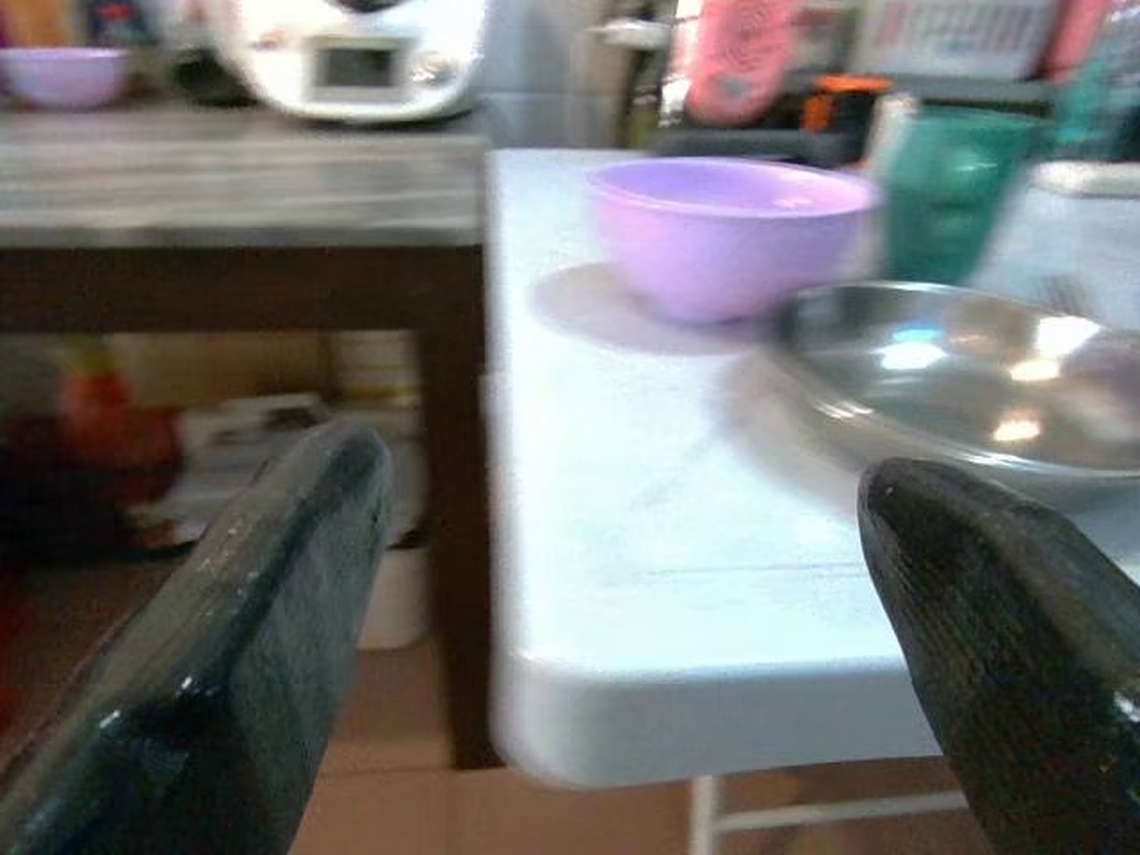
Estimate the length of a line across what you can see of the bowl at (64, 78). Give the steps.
Physical size ≈ 7.5 cm
Edge pixels: (64, 48), (64, 109)
Apparent size = 109 − 48 = 61 px
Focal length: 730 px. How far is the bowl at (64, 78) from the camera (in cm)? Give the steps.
Distance = focal length × physical size ÷ apparent size = 730 × 7.5 ÷ 61 = 89.8 cm
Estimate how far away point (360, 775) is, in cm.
90.3
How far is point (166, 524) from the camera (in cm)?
120.3
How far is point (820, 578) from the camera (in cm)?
20.1
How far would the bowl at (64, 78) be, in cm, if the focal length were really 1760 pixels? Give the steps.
Distance = focal length × physical size ÷ apparent size = 1760 × 7.5 ÷ 61 = 216.4 cm
